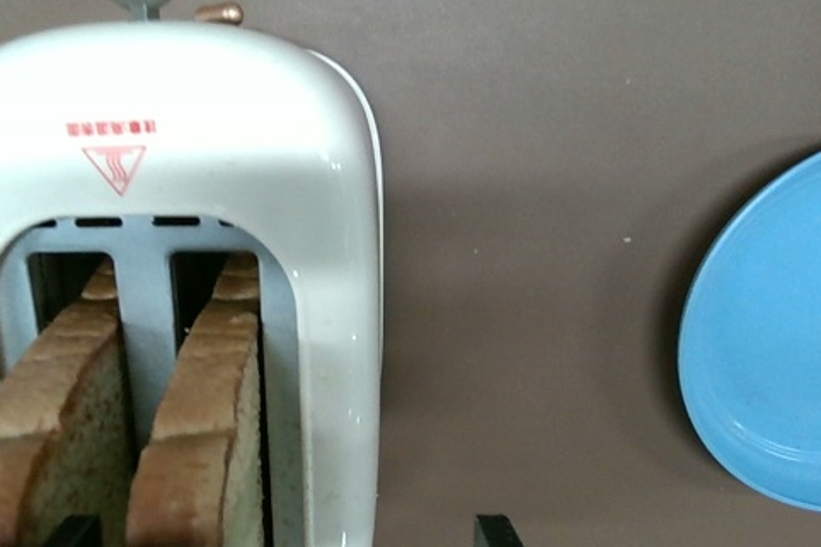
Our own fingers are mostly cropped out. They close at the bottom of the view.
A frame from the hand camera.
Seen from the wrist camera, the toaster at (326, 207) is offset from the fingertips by 0.9 cm right.
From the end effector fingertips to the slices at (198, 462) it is 4.0 cm.
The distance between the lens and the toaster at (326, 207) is 17.9 cm.
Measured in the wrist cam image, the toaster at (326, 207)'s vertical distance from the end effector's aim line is 8.1 cm up.
